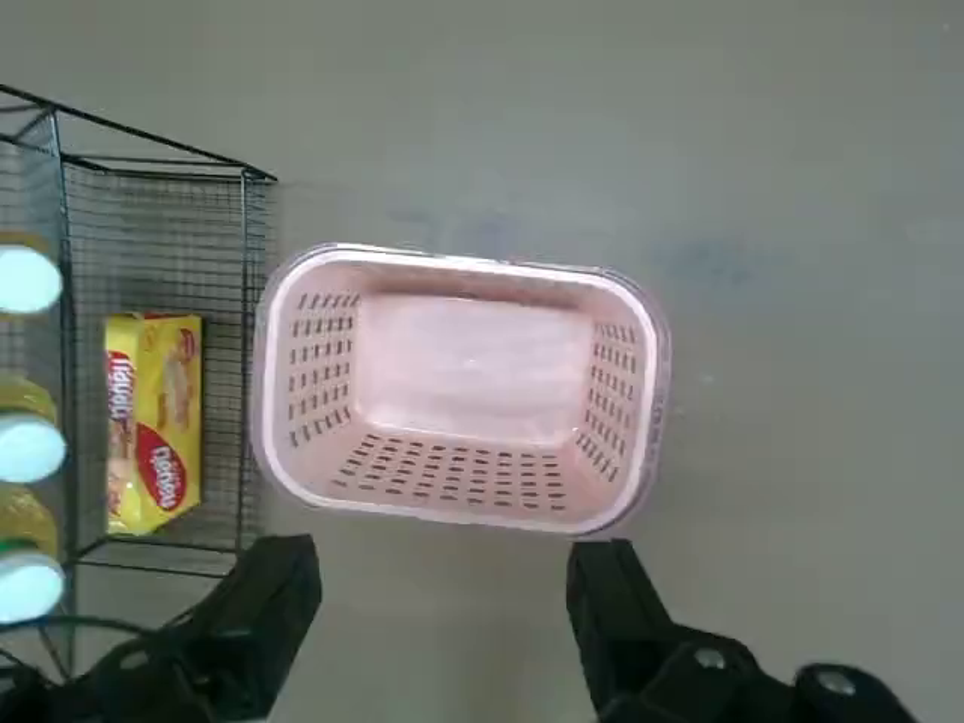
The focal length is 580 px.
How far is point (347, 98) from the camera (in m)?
0.57
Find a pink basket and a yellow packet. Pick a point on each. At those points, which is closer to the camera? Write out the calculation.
Pink basket: at (433, 387), depth ≈ 59.2 cm
Yellow packet: at (152, 360), depth ≈ 52.6 cm
Comparison: 52.6 < 59.2
Closer: yellow packet
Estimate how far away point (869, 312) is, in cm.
57.3
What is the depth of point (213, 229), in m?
0.59
